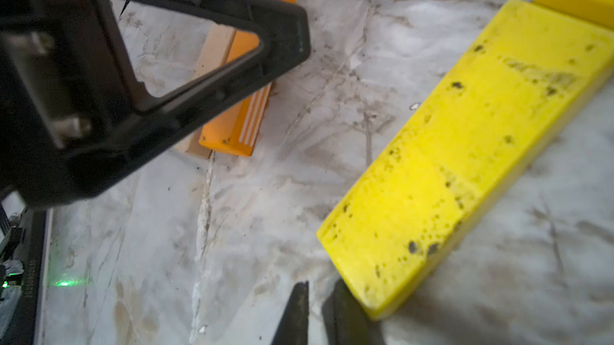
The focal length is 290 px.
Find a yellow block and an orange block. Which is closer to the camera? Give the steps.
Yellow block: at (539, 61), depth ≈ 7.5 cm
Orange block: at (230, 132), depth ≈ 14.0 cm
Compare the depths: 7.5 < 14.0
Closer to the camera: yellow block
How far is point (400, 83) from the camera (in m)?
0.113
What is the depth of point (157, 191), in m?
0.187
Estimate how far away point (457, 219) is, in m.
0.073
